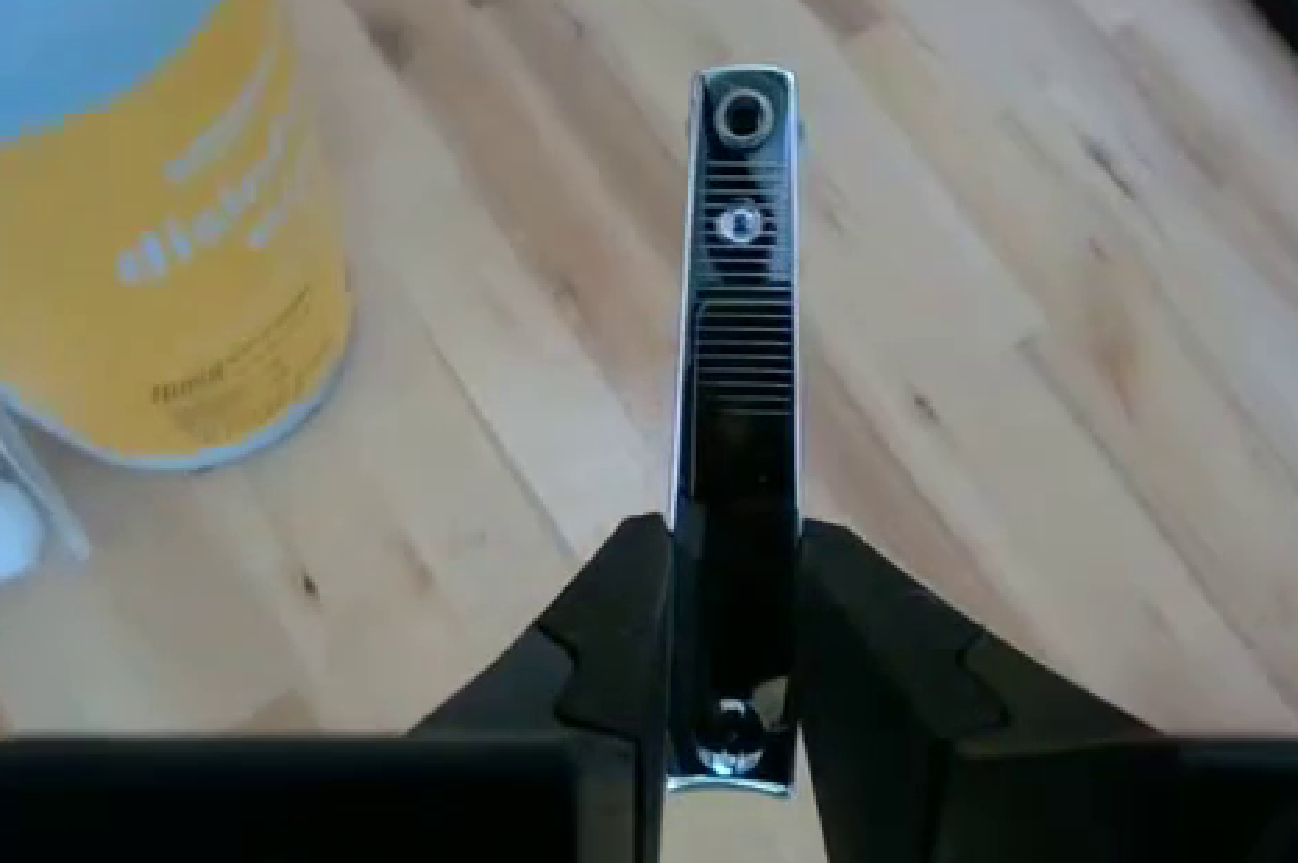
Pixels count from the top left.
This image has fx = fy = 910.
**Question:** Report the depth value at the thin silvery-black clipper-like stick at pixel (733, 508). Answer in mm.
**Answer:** 102 mm

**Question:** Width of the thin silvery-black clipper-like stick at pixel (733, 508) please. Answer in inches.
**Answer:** 0.5 in

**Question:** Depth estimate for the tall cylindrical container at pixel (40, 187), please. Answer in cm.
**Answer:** 13.5 cm

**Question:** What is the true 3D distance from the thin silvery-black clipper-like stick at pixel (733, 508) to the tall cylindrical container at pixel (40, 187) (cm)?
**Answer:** 11.5 cm

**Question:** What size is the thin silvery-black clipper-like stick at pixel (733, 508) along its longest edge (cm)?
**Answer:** 8.3 cm

